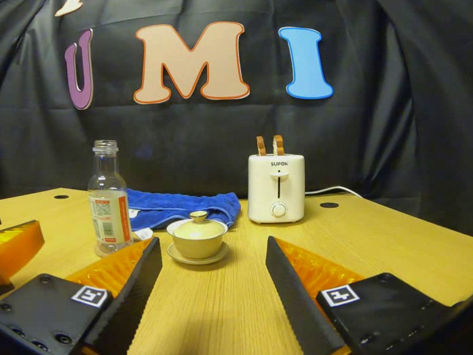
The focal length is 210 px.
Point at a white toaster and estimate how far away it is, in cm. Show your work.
Pixel: (276, 186)
Edges: (248, 179), (305, 179)
Size in the image = 305 - 248 = 57 px
True size ≈ 12.6 cm
Distance = focal length * true size / size in the image = 210 * 12.6 / 57 = 46.4 cm
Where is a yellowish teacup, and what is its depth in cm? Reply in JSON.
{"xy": [197, 237], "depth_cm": 27.5}
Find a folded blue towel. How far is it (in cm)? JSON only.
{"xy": [183, 207], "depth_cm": 48.8}
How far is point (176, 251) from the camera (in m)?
0.29
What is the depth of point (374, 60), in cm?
59.2
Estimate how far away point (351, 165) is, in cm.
64.5
